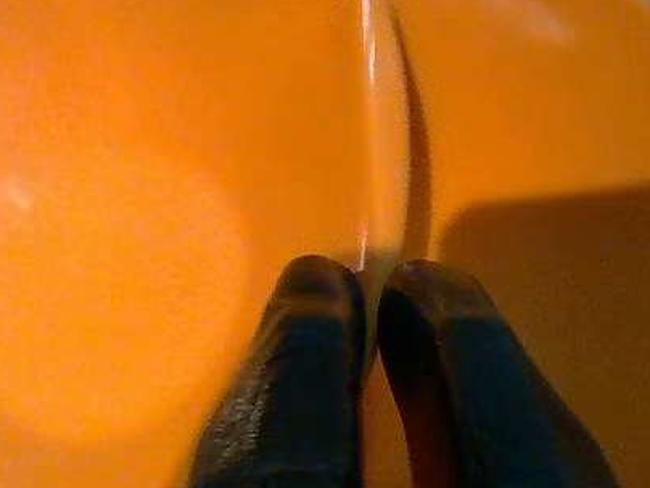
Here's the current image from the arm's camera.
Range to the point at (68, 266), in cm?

approximately 18 cm

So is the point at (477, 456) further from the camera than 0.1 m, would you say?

no

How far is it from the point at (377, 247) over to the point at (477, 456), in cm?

approximately 7 cm

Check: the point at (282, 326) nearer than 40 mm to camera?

no

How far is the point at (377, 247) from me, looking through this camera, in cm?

approximately 12 cm

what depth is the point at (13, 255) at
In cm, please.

approximately 18 cm

